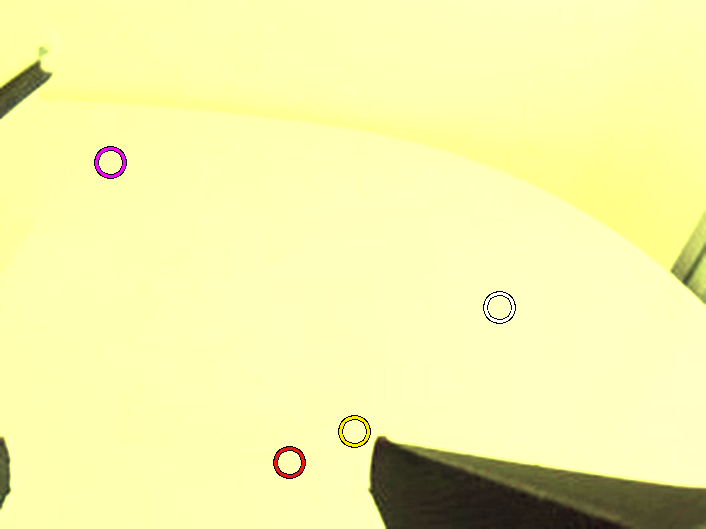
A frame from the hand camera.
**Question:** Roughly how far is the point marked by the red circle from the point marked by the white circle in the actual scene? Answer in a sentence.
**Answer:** The distance is about 258 millimetres.

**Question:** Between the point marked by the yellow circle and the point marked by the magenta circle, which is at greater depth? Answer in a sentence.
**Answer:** The point marked by the magenta circle is deeper.

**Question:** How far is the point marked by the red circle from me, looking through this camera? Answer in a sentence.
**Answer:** The depth is 346 millimetres.

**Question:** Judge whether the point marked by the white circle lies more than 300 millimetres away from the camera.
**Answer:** yes

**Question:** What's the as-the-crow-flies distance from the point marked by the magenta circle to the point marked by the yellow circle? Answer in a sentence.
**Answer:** The distance is about 384 millimetres.

